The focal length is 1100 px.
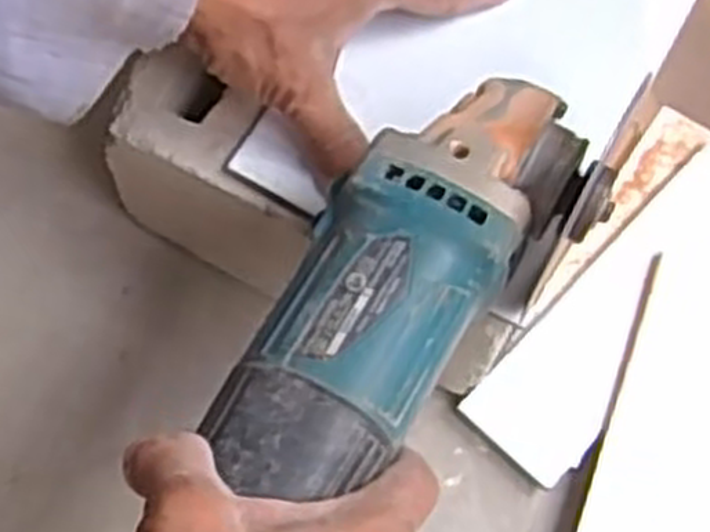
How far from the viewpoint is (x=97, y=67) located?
1.355 ft

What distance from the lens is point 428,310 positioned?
363mm

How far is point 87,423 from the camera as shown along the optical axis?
526mm

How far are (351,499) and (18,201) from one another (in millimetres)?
312

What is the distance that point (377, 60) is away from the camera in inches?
19.70

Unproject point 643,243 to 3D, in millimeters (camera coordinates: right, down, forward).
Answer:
(144, -10, 559)

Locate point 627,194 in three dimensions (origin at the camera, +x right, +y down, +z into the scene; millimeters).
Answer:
(141, -36, 579)

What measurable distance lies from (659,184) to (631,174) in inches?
0.59

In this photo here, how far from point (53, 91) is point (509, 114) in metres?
0.17

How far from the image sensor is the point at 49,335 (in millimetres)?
546

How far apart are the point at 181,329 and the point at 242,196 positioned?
103 millimetres

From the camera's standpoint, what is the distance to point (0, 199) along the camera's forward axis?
0.57m

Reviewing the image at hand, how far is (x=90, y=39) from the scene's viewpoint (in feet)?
1.31

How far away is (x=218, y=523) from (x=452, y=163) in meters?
0.15

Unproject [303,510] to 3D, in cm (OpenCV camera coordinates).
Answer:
(-1.5, 7.3, 32.3)

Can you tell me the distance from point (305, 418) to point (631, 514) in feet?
0.76

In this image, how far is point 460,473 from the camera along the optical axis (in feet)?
1.70

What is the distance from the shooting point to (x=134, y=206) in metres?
0.54
